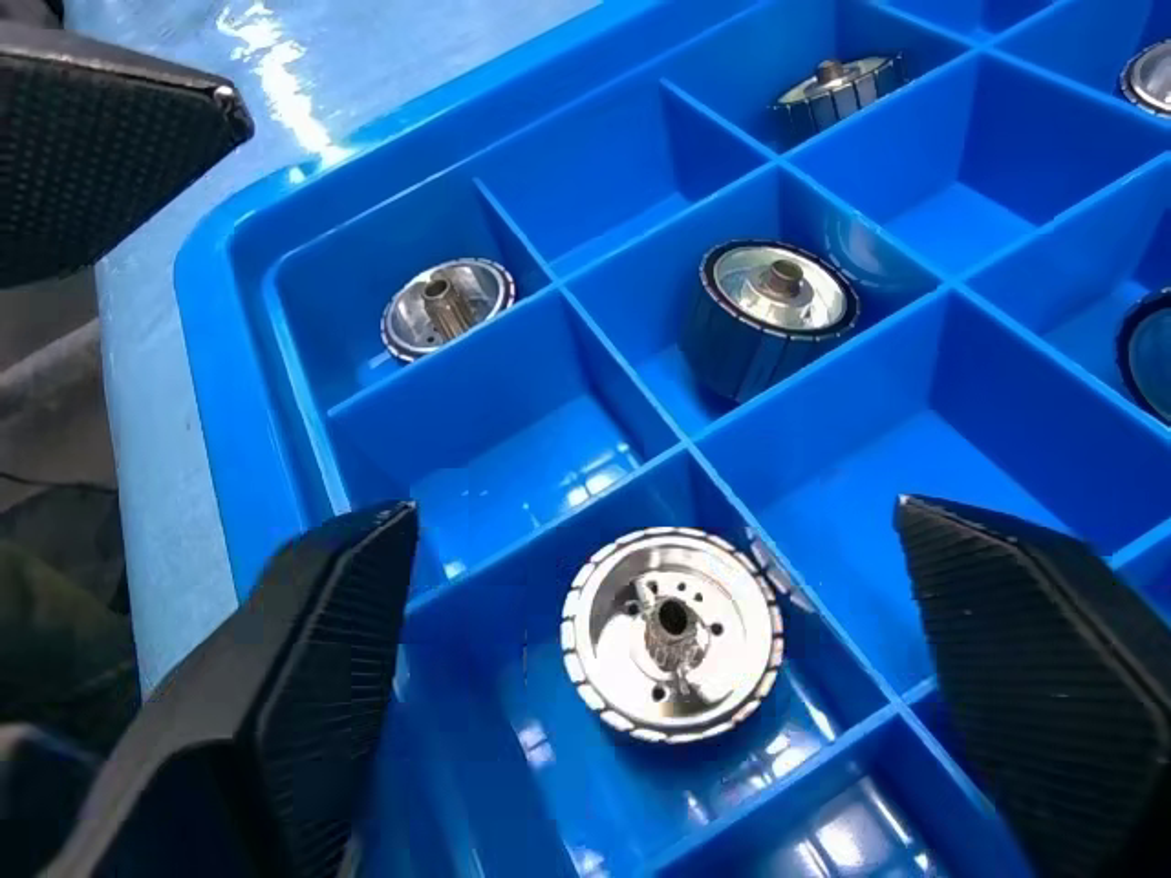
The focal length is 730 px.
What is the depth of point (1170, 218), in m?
0.145
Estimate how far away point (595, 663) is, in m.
0.120
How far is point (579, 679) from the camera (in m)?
0.119
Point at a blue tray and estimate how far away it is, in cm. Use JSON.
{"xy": [990, 205], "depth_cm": 18.2}
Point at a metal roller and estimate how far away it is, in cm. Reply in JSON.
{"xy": [771, 310], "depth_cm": 15.3}
